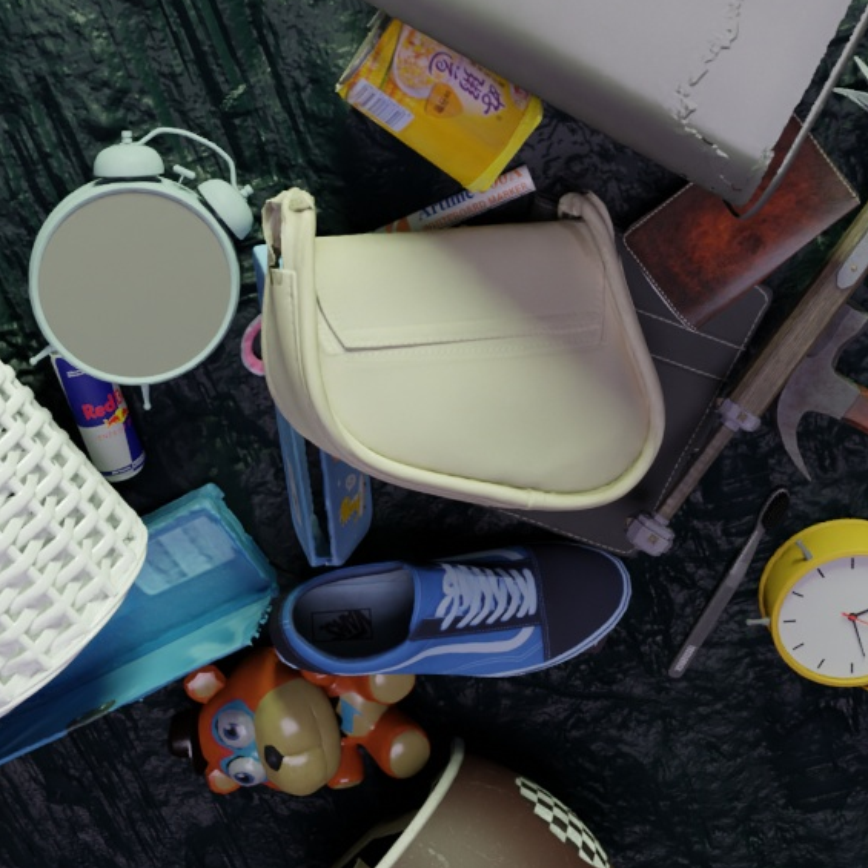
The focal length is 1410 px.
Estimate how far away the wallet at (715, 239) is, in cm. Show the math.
Edges: (651, 285), (826, 155)
True span ≈ 12.6 cm
Apparent span = √((826 − 651)² + (285 − 155)²) = 218 px
Distance = focal length × true span ÷ apparent span = 1410 × 12.6 ÷ 218 = 81.5 cm
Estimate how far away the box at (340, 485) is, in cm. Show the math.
Edges: (266, 245), (314, 566)
True span ≈ 19.8 cm
Apparent span = √((314 − 266)² + (566 − 245)²) = 325 px
Distance = focal length × true span ÷ apparent span = 1410 × 19.8 ÷ 325 = 85.9 cm
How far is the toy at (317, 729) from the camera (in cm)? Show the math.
Edges: (170, 727), (426, 732)
True span ≈ 17.5 cm
Apparent span = √((426 − 170)² + (732 − 727)²) = 256 px
Distance = focal length × true span ÷ apparent span = 1410 × 17.5 ÷ 256 = 96.4 cm
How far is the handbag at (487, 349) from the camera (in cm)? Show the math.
Edges: (261, 354), (650, 354)
True span ≈ 22.4 cm
Apparent span = 650 − 261 = 389 px
Distance = focal length × true span ÷ apparent span = 1410 × 22.4 ÷ 389 = 81.2 cm
